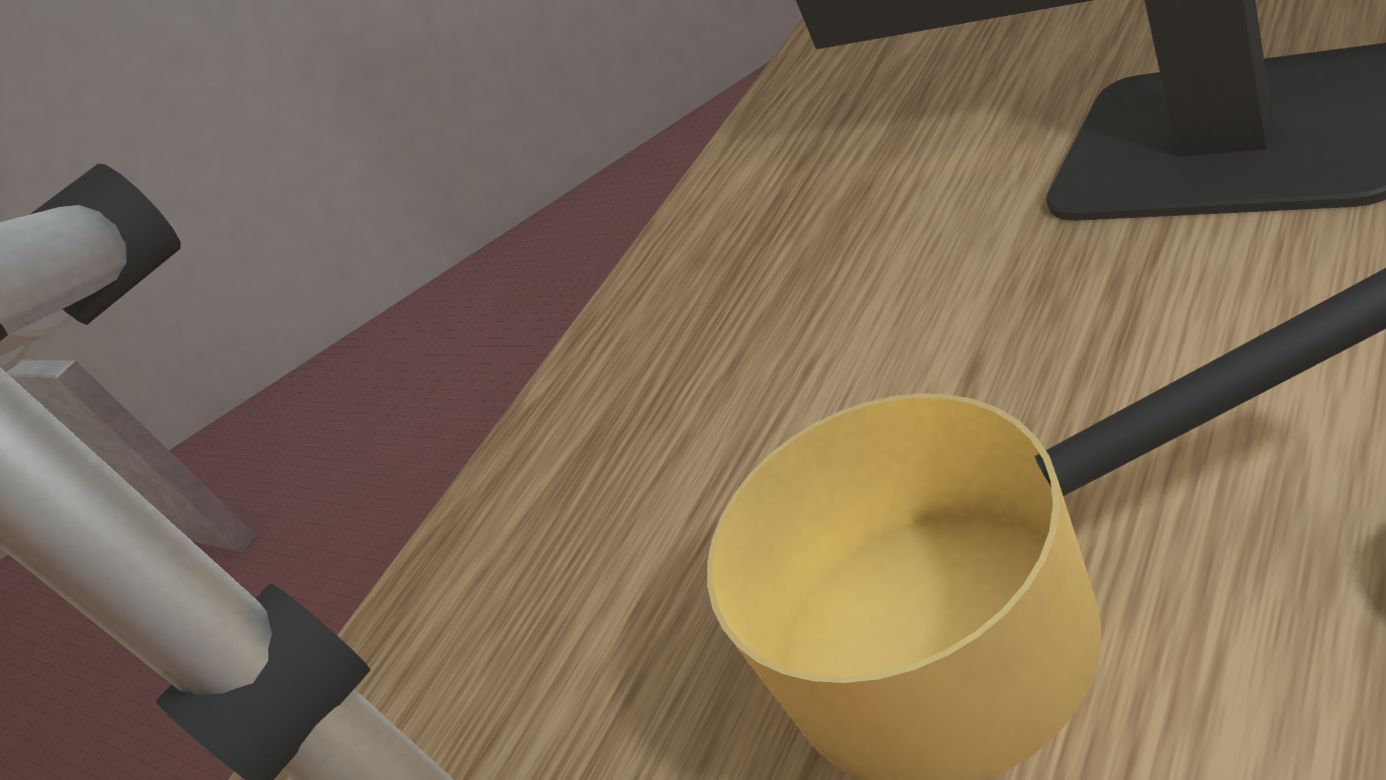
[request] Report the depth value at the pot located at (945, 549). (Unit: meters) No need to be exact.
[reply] 0.60 m
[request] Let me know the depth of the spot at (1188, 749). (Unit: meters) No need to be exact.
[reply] 0.47 m
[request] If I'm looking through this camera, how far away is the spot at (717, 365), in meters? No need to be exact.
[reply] 0.83 m
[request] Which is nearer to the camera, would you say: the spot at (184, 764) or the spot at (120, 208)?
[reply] the spot at (120, 208)
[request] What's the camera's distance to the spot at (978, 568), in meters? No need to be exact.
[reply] 0.58 m
